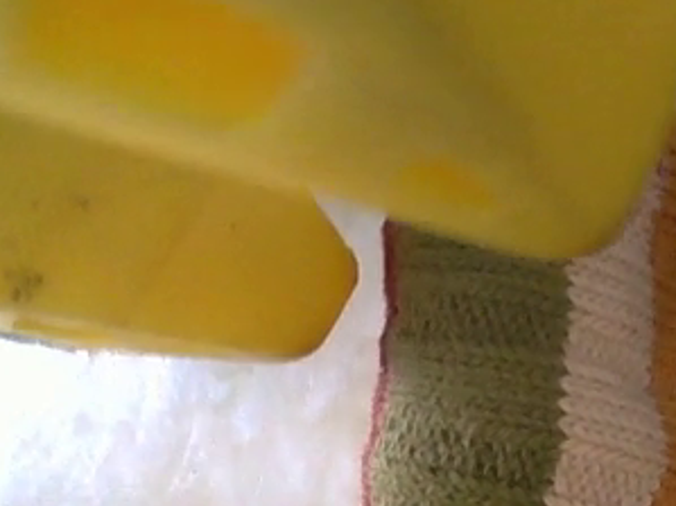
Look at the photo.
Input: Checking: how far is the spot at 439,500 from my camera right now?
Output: 77 mm
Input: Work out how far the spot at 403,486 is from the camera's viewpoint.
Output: 80 mm
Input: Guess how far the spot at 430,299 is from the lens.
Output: 83 mm
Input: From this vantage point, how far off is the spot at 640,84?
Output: 42 mm
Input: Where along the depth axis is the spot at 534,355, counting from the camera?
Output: 79 mm
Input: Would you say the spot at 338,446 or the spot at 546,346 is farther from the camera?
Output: the spot at 338,446
